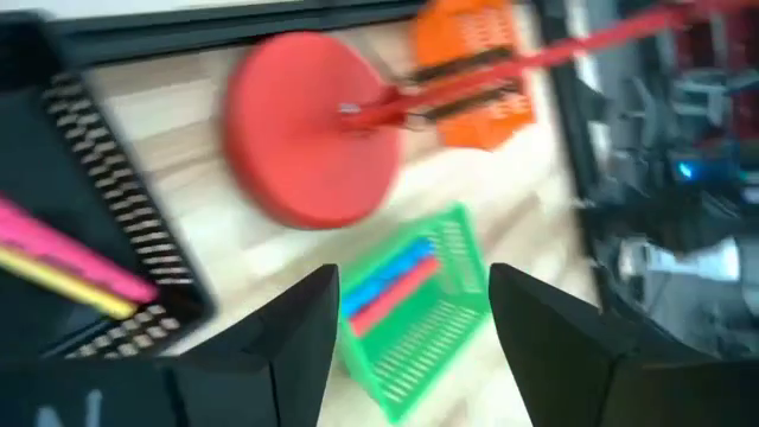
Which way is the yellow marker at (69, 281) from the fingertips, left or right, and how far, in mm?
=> Left by 169 mm.
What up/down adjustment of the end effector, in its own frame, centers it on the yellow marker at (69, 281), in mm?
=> Down by 41 mm.
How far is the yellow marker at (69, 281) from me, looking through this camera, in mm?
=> 192 mm.
